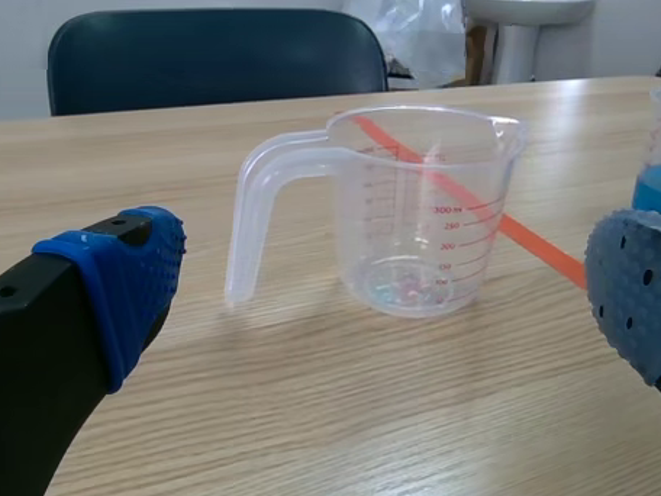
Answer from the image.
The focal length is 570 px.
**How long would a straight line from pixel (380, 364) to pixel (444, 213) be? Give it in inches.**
2.8

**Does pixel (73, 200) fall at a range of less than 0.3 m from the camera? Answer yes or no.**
no

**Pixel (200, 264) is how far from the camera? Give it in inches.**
12.7

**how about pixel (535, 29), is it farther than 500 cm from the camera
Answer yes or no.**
no

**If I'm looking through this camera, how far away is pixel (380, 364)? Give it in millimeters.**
254

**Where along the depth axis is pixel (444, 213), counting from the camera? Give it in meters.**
0.244

